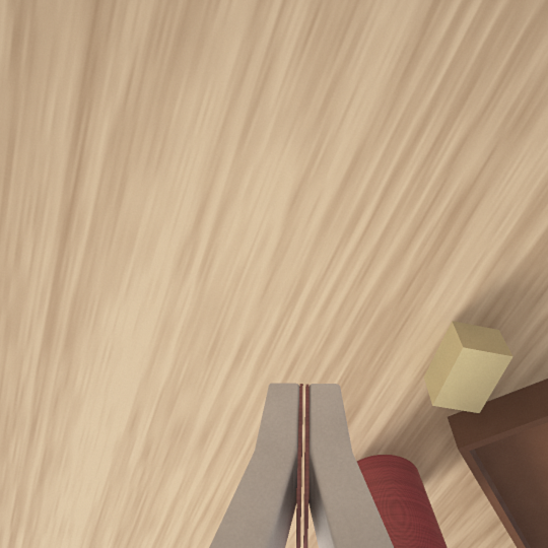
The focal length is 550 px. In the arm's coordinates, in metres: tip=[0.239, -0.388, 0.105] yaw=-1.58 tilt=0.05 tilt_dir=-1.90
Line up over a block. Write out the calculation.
Block: pixel (467, 366)
Spot straight below the gripper: (296, 239)
Gap right in the picture ~ 0.081 m
Gap up in the picture ~ -0.057 m
Picture right, in the arm's axes = (cos(yaw), sin(yaw)) = (cos(-1.58), sin(-1.58)) = (-0.009, -1.000)
Picture up, in the arm's axes = (-sin(yaw), cos(yaw)) = (1.000, -0.009)
Move = gap right * picture right + gap up * picture up = 0.081 * (-0.009, -1.000) + (-0.057) * (1.000, -0.009) = (-0.058, -0.080) m
Goal = tip + move = (0.239, -0.388) + (-0.058, -0.080) = (0.181, -0.468) m
Length of the move = sqrt((-0.058)**2 + (-0.080)**2) = 0.099 m
Lined up before moving (within 0.02 m)? 0.099 >= 0.02, so no
